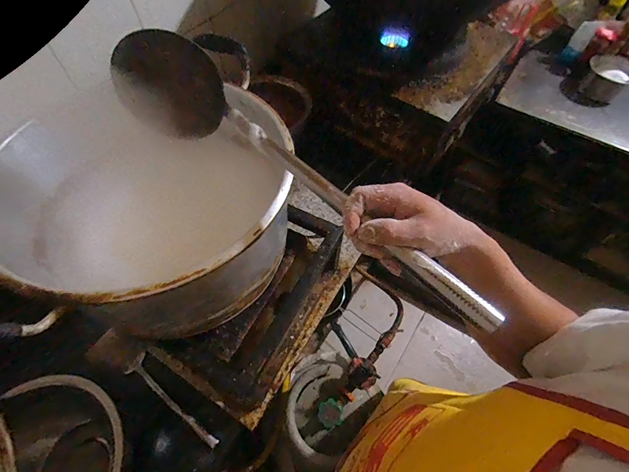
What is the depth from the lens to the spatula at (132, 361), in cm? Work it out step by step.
Edge pixels: (90, 346), (218, 440)
Real size parallel to the image plane ≈ 31.3 cm
Apparent size = √((218 − 90)² + (440 − 346)²) = 159 px
Focal length ≈ 330 px
Distance = focal length × real size ÷ apparent size = 330 × 31.3 ÷ 159 = 65.0 cm
